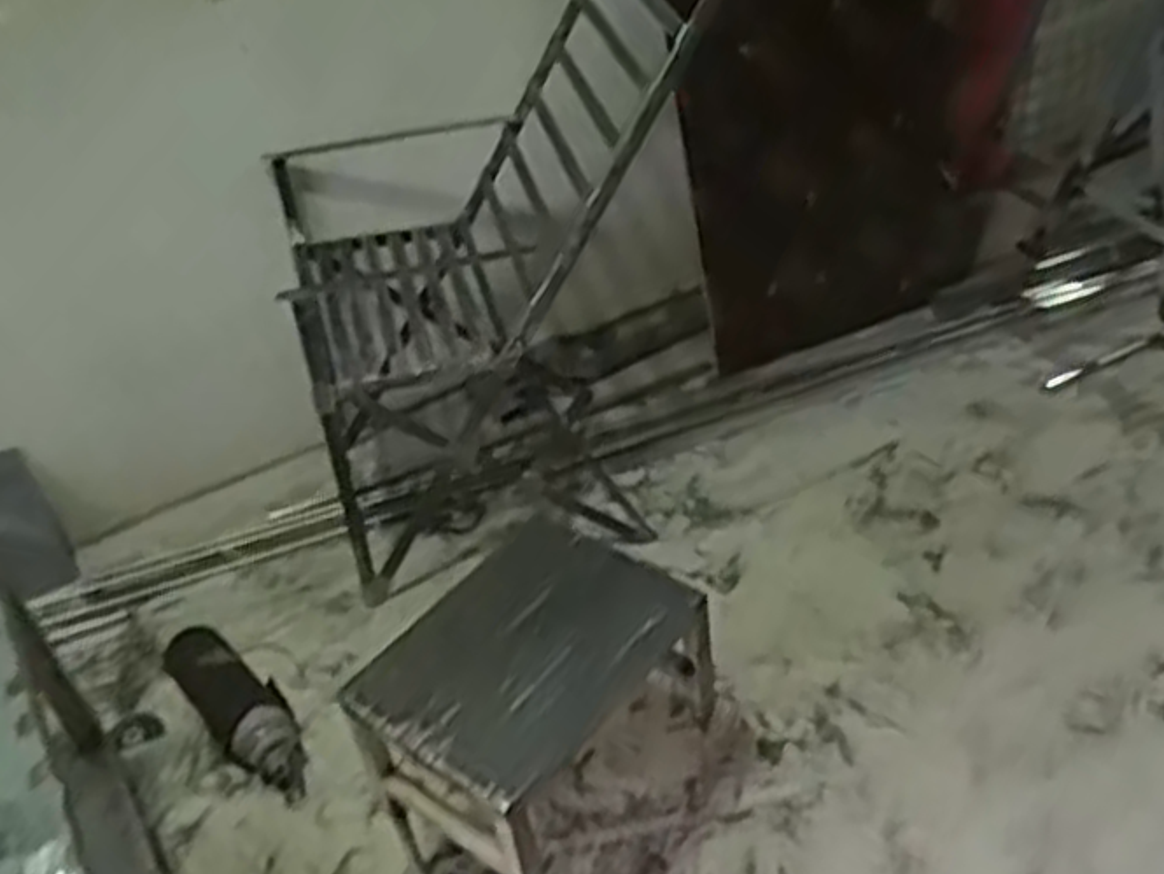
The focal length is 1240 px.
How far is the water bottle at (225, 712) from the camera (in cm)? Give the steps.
Edges: (185, 628), (303, 794)
Physical size ≈ 30.4 cm
Size in the image = sqrt((303 - 185)^2 + (794 - 628)^2) = 204 px
Distance from the camera = focal length * physical size / size in the image = 1240 * 30.4 / 204 = 184.8 cm
